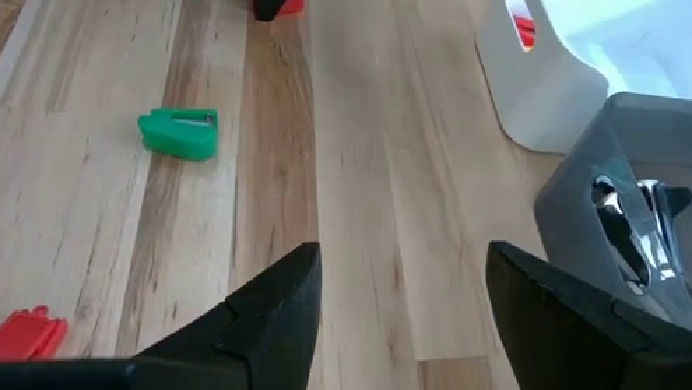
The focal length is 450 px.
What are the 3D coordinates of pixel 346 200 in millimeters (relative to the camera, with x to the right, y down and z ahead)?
(0, 3, 252)

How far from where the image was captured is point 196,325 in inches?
2.71

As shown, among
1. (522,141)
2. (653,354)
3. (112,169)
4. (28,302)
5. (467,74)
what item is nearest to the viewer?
(653,354)

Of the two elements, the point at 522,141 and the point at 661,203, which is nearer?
the point at 661,203

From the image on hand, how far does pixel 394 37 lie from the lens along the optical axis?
0.33 meters

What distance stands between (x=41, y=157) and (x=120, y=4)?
0.402ft

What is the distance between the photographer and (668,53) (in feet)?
1.21

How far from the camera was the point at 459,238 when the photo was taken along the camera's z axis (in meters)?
0.25

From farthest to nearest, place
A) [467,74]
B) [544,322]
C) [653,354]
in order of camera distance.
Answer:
[467,74]
[544,322]
[653,354]

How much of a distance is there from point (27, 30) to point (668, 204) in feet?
1.25

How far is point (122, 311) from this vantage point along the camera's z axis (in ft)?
0.66

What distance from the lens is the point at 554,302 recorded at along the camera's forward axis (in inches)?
2.89

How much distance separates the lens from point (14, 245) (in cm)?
20.7

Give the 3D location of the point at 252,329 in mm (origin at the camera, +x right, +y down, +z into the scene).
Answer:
(-13, 19, 66)

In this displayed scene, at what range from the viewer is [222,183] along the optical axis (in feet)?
0.80

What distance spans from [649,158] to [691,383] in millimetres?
304

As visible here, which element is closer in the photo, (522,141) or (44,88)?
(44,88)

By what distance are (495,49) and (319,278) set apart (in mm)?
269

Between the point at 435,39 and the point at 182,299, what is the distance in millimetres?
256

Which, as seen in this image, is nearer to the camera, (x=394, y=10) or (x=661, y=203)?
(x=661, y=203)

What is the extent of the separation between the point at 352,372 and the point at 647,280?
0.439ft

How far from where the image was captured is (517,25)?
289 millimetres

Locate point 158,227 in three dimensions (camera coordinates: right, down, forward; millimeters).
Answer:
(-91, 15, 224)
